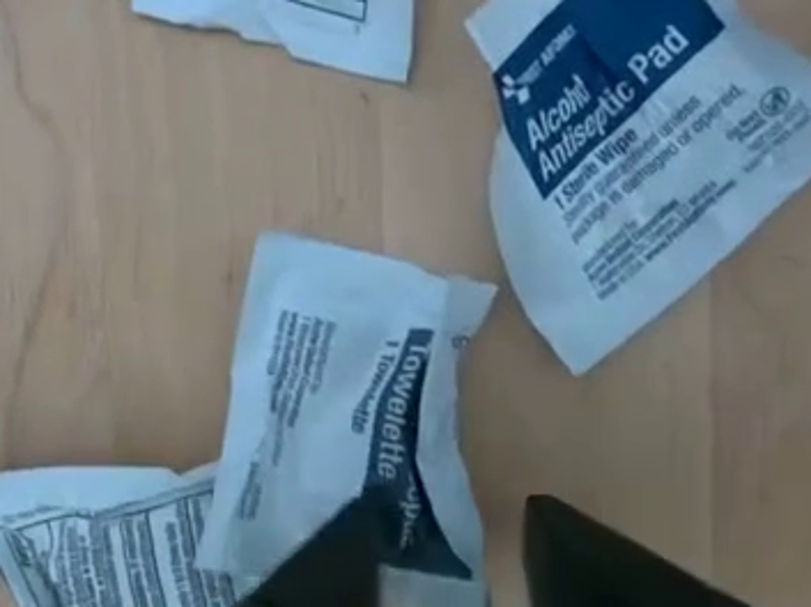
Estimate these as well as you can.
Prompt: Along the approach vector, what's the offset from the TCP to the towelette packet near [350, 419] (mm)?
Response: 7 millimeters

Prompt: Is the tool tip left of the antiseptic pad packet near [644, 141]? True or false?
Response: True

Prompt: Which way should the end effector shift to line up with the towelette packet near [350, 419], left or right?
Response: Left

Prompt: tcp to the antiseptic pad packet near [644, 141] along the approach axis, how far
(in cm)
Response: 1.0 centimeters

